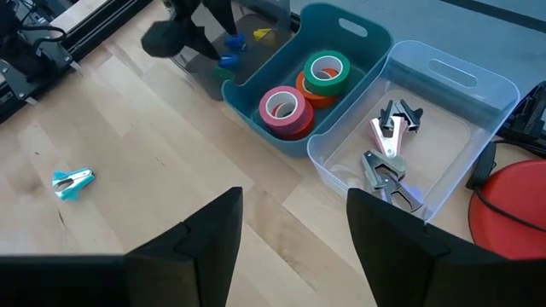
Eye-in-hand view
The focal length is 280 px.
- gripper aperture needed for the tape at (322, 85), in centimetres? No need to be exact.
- 6 centimetres
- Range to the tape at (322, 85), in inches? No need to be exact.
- 14 inches
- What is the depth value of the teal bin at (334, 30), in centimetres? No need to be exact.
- 40 centimetres
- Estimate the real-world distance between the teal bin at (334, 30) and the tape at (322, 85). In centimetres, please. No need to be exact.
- 10 centimetres
